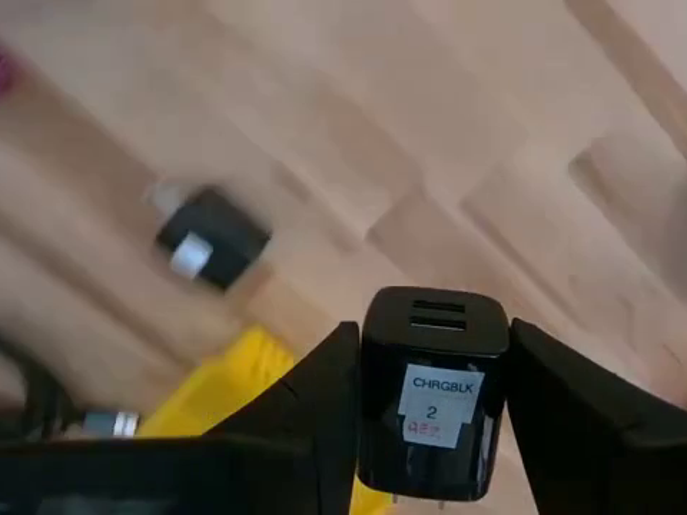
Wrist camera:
Any idea how wide the white label @ (x=440, y=391) is? Report lengths in mm. Answer: approximately 14 millimeters
